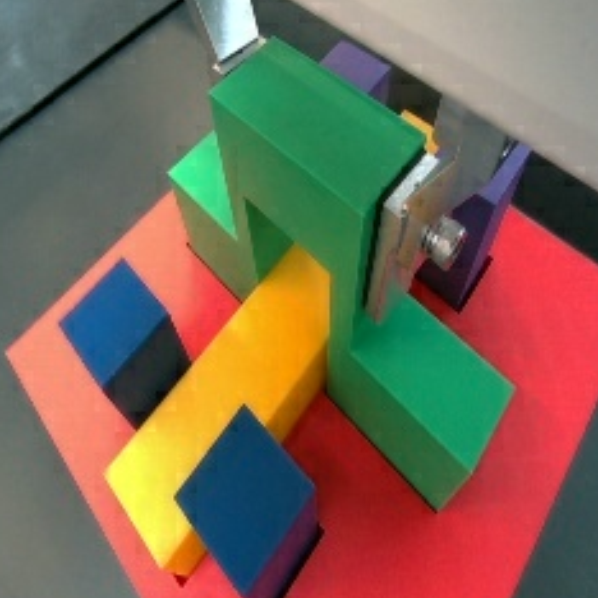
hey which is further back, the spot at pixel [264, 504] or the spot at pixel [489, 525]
The spot at pixel [489, 525]
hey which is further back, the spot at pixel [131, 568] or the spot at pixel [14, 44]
The spot at pixel [14, 44]
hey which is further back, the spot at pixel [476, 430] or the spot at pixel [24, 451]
The spot at pixel [24, 451]
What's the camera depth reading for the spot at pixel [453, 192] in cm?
Around 10.8 centimeters
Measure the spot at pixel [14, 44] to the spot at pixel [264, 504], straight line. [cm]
Around 41.3 centimeters
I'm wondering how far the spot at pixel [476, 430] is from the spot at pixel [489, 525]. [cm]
Around 4.3 centimeters
